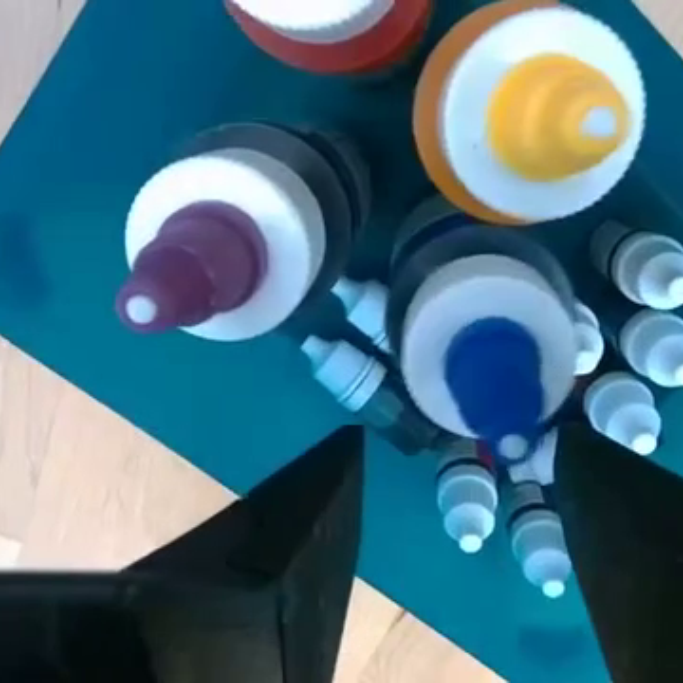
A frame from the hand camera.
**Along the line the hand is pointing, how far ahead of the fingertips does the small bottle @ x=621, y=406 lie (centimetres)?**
4.6

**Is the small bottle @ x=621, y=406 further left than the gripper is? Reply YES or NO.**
NO

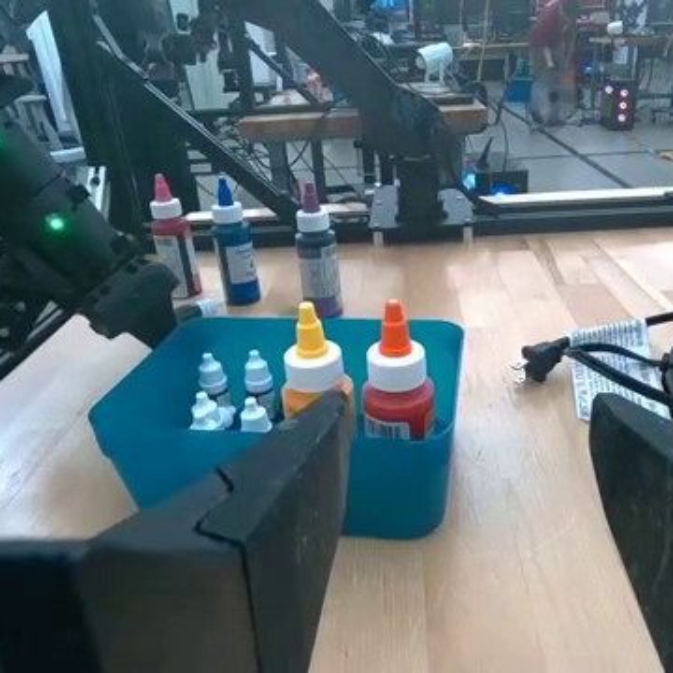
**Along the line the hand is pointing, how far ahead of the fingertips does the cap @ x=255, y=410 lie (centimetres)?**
21.7

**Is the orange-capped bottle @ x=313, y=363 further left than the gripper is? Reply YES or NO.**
YES

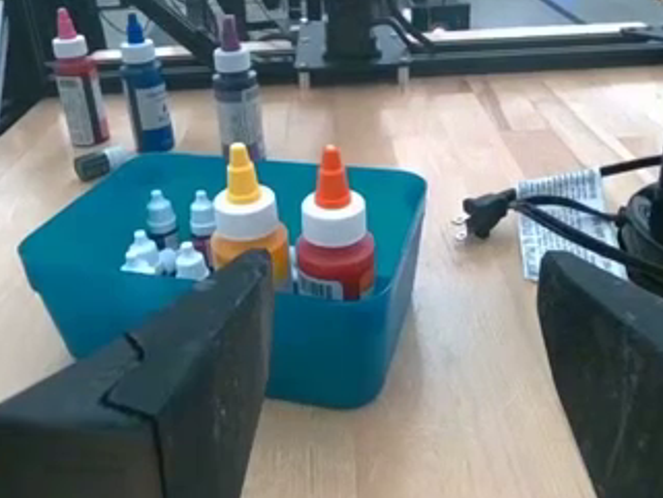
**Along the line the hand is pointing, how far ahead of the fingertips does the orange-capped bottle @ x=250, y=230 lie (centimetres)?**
16.2

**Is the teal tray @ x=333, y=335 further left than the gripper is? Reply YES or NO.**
YES

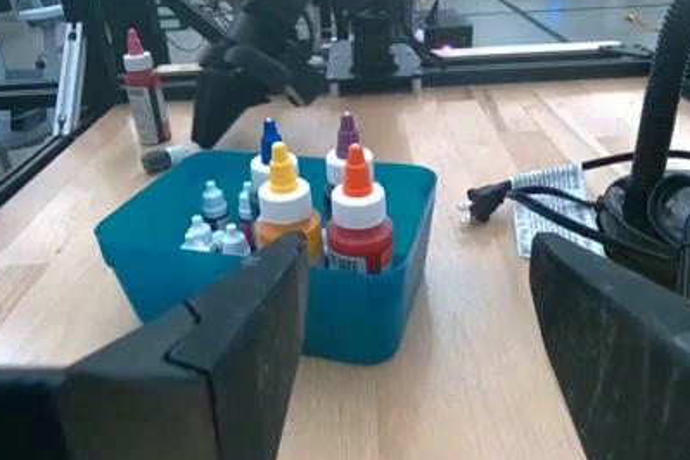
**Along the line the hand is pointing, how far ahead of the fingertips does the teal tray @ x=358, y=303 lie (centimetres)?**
14.3

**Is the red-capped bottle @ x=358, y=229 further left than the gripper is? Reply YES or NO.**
YES

